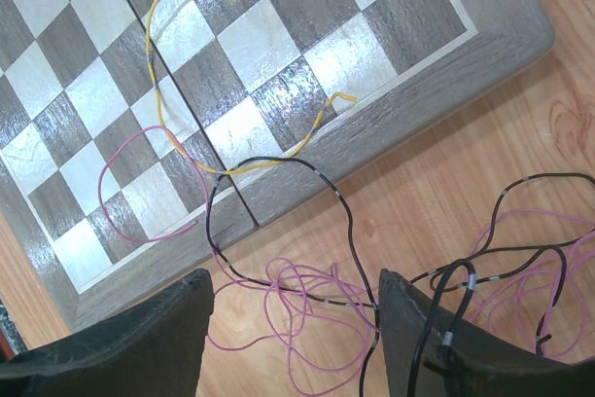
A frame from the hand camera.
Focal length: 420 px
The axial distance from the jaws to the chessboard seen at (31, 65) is 12.9 cm.
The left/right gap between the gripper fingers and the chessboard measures 14.3 cm to the left.
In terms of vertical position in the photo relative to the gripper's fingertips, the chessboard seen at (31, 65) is further up.
